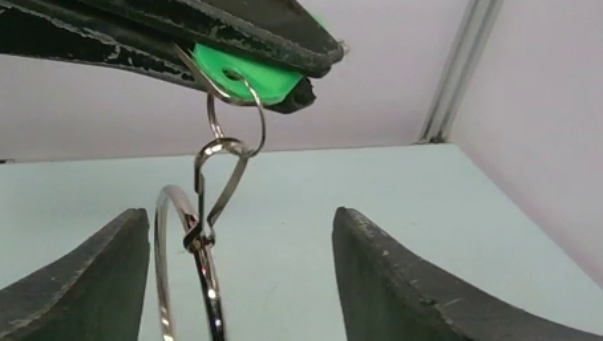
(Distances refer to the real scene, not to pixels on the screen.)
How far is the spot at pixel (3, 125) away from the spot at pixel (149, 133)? Close to 18.8cm.
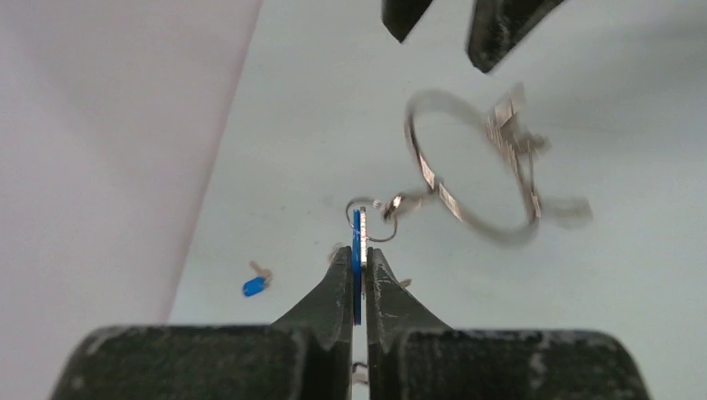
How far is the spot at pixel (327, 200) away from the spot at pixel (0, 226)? Close to 40.6cm.
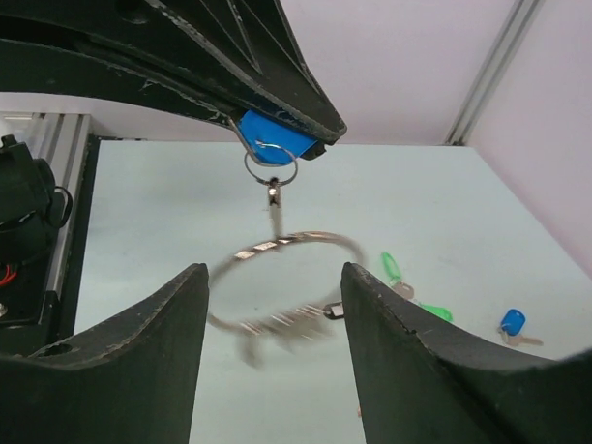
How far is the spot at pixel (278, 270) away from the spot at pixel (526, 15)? Close to 61.8cm.
